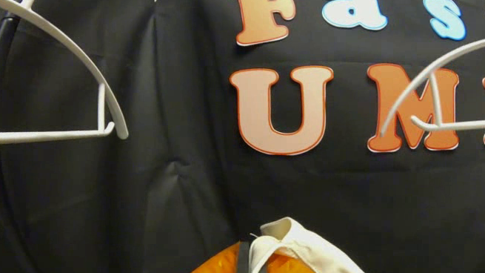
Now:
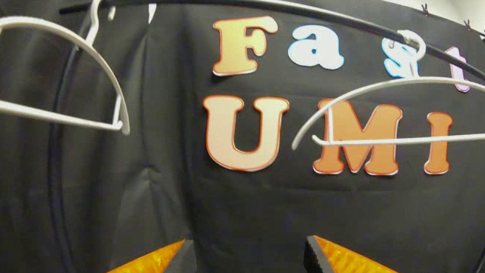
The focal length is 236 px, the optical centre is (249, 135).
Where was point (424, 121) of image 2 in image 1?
[480, 86]
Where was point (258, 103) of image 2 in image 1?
[296, 74]
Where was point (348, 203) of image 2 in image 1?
[407, 186]
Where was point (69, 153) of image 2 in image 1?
[74, 161]
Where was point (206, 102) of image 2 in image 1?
[234, 78]
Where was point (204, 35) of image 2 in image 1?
[221, 5]
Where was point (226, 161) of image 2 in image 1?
[264, 145]
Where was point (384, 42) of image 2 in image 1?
[427, 0]
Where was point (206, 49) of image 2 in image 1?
[225, 19]
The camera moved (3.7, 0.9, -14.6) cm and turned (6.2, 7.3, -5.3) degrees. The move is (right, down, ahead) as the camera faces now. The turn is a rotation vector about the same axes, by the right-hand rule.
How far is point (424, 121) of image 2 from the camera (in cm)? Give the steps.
Match in image 1: (480, 86)
Lens distortion: too large to triangulate
Depth ≈ 80.6 cm
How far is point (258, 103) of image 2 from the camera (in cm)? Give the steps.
Match in image 1: (296, 74)
Lens distortion: too large to triangulate
Depth ≈ 92.2 cm
